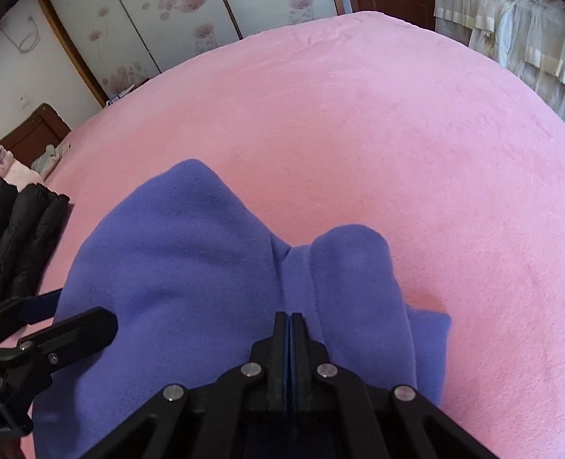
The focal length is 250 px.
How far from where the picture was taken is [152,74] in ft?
5.052

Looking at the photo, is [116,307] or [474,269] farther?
[116,307]

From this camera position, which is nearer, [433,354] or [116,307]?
[433,354]

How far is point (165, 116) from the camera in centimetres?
44.0

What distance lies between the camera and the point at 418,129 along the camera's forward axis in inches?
7.47

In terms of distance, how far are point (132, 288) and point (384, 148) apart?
21.2cm

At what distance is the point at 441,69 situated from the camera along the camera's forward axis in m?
0.255

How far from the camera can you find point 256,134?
0.830 ft

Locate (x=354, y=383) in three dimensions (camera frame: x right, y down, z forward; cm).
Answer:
(2.3, 4.9, 6.6)

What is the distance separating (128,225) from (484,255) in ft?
0.746

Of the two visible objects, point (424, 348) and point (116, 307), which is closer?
point (424, 348)

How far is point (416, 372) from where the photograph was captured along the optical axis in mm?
87

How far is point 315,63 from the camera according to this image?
359 millimetres

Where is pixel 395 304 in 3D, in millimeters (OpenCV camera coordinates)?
(51, 34, 102)

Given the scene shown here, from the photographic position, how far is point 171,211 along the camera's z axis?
0.145 meters

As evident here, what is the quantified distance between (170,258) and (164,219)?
1.00 inches

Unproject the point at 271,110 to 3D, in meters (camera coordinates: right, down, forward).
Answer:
(-0.014, -0.144, 0.279)

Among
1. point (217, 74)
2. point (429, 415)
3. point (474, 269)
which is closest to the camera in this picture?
point (429, 415)

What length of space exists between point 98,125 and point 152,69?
3.426ft

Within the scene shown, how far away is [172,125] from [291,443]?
0.457 meters

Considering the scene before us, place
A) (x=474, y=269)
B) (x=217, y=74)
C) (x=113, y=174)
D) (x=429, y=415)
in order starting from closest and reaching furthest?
(x=429, y=415)
(x=474, y=269)
(x=113, y=174)
(x=217, y=74)

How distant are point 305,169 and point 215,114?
21.8cm

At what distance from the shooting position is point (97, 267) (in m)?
0.143
